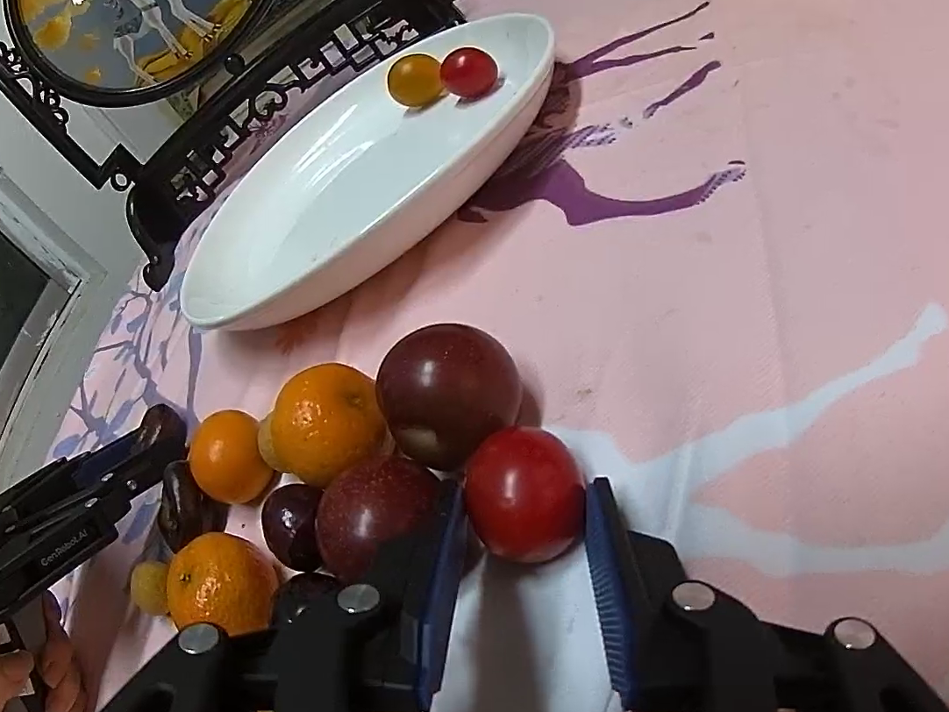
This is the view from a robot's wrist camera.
The physical width of the round red tomato at <522, 477> comes out to 1.0 in.
Depth comparison of the plate at <366, 176> and the small fruit at <229, 469>: the farther is the plate.
The round red tomato at <522, 477> is at a depth of 4.5 in.
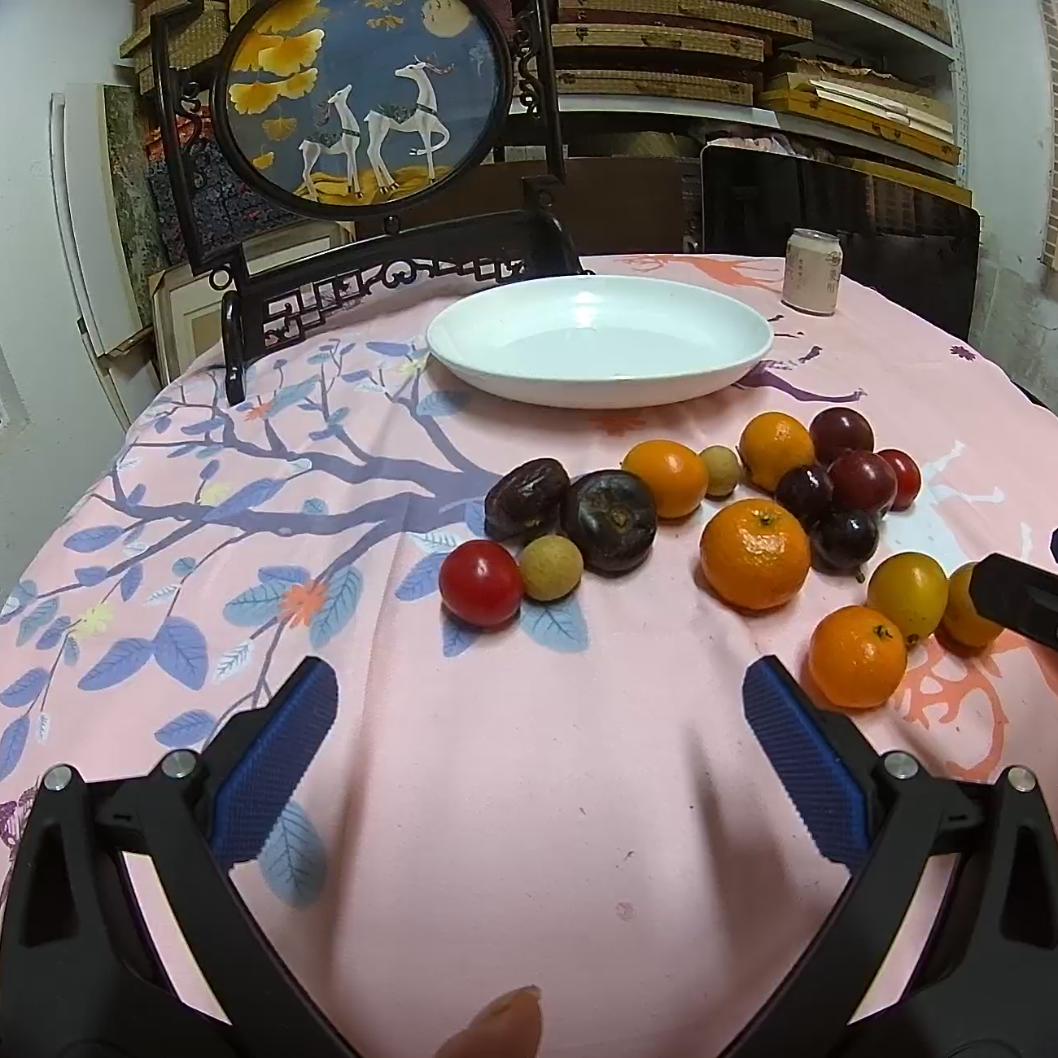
The physical width of the dark fruit at <608, 509> comes out to 1.6 in.
Depth comparison of the dark fruit at <608, 509> and the white plate: the farther is the white plate.
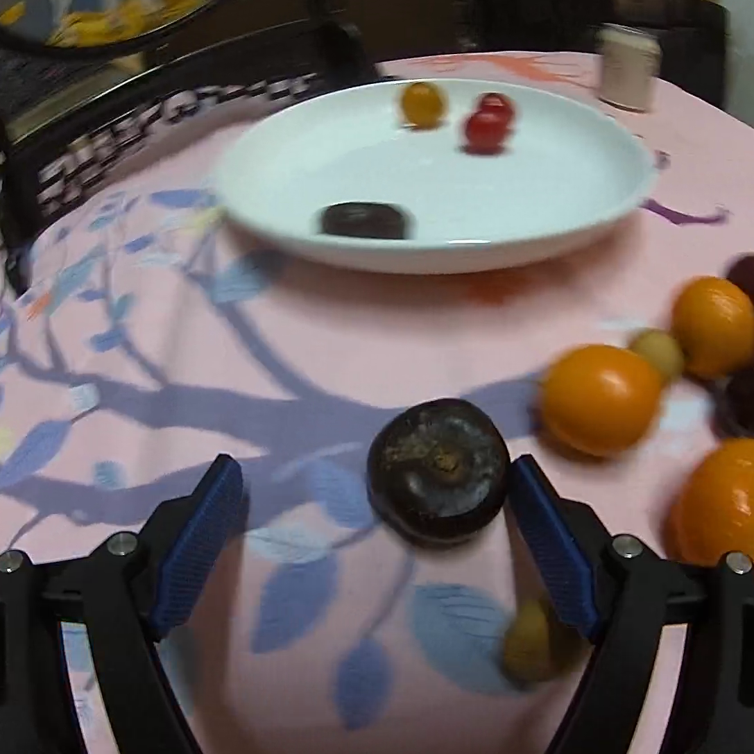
Depth comparison of the dark fruit at <438, 465> and the white plate: the farther is the white plate.
